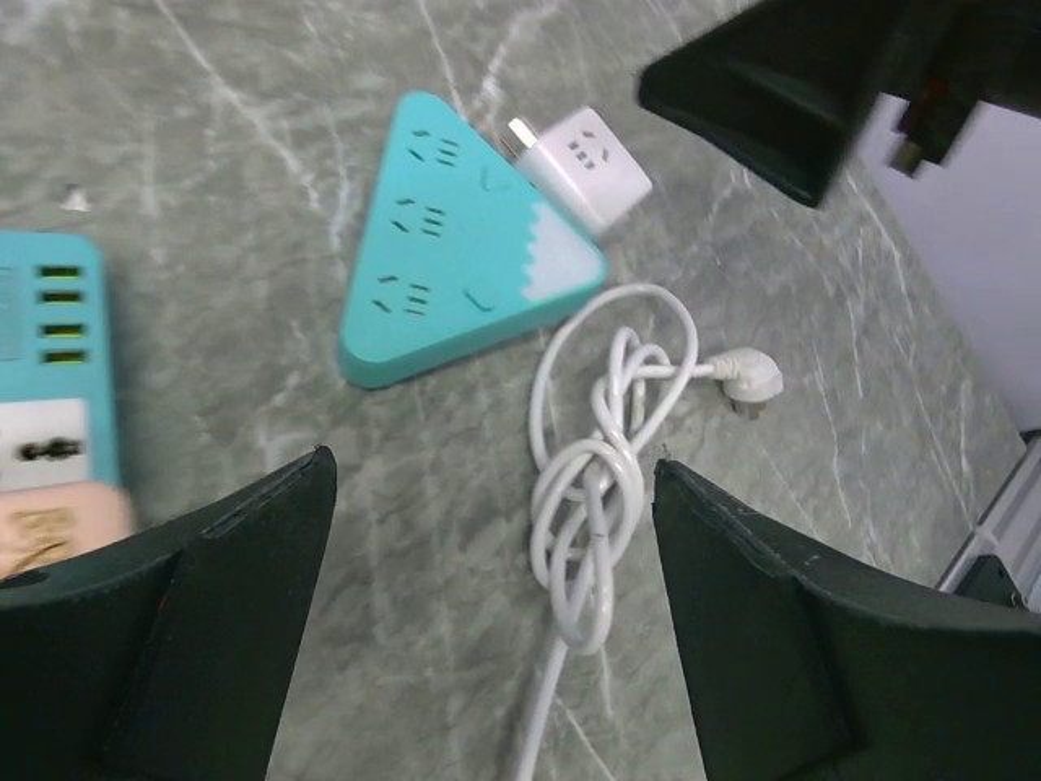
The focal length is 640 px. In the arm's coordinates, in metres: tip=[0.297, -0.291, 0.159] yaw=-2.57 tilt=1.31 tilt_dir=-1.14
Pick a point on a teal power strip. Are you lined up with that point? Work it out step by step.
Teal power strip: at (467, 264)
Spot straight below the gripper: (342, 549)
Offset right in the picture ≈ 0.032 m
Offset up in the picture ≈ 0.125 m
Picture right, in the arm's axes = (cos(yaw), sin(yaw)) = (cos(-2.57), sin(-2.57)) = (-0.841, -0.541)
Picture up, in the arm's axes = (-sin(yaw), cos(yaw)) = (0.541, -0.841)
Move = offset right × picture right + offset up × picture up = 0.032 × (-0.841, -0.541) + 0.125 × (0.541, -0.841) = (0.041, -0.122) m
Goal = tip + move = (0.297, -0.291) + (0.041, -0.122) = (0.338, -0.413) m
Distance to move = √(0.041² + (-0.122)²) = 0.129 m
Lined up (within 0.02 m)? 0.129 ≥ 0.02, so no
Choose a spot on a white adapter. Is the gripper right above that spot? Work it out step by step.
White adapter: at (579, 163)
Spot straight below the gripper: (342, 549)
Offset right in the picture ≈ 0.079 m
Offset up in the picture ≈ 0.188 m
Picture right, in the arm's axes = (cos(yaw), sin(yaw)) = (cos(-2.57), sin(-2.57)) = (-0.841, -0.541)
Picture up, in the arm's axes = (-sin(yaw), cos(yaw)) = (0.541, -0.841)
Move = offset right × picture right + offset up × picture up = 0.079 × (-0.841, -0.541) + 0.188 × (0.541, -0.841) = (0.035, -0.201) m
Goal = tip + move = (0.297, -0.291) + (0.035, -0.201) = (0.332, -0.492) m
Distance to move = √(0.035² + (-0.201)²) = 0.204 m
Lined up (within 0.02 m)? 0.204 ≥ 0.02, so no
